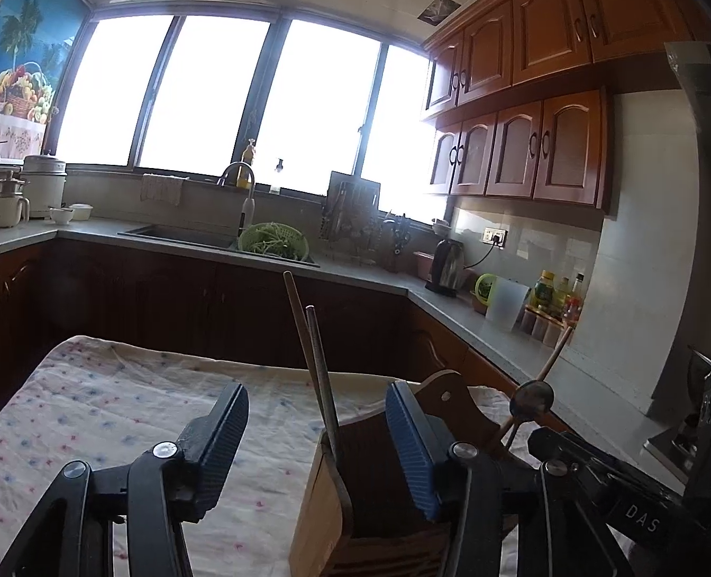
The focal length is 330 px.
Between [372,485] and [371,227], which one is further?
[371,227]

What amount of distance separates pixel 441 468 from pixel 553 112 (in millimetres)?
1305

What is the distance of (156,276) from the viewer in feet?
3.347

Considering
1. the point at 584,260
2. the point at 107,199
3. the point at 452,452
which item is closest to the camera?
the point at 452,452

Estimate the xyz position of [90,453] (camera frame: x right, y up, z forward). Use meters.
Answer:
(-0.255, -0.161, 0.209)

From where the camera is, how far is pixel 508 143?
118.5 centimetres

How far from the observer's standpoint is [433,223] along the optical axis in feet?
6.433

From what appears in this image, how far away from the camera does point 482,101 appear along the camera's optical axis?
3.961ft

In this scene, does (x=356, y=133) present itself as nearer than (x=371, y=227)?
No

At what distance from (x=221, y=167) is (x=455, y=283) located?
4.574 ft

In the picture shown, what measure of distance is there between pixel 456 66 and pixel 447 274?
3.631 feet

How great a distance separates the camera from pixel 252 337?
1.179m

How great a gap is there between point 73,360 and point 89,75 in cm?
216.3

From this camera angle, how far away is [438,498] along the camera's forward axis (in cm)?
6.7

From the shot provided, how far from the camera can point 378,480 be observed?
0.582 feet

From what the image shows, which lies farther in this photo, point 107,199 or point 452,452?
point 107,199

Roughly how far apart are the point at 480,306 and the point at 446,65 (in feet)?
4.422

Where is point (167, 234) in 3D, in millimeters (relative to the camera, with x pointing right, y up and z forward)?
(-871, 267, 1337)

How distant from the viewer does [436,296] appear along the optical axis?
1301 mm

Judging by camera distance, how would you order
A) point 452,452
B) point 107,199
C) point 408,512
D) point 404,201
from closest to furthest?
1. point 452,452
2. point 408,512
3. point 107,199
4. point 404,201

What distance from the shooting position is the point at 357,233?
156.9 cm

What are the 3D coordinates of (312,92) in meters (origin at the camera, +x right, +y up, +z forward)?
(-0.221, 1.178, 1.696)

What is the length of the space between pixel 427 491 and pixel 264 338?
1.187 m
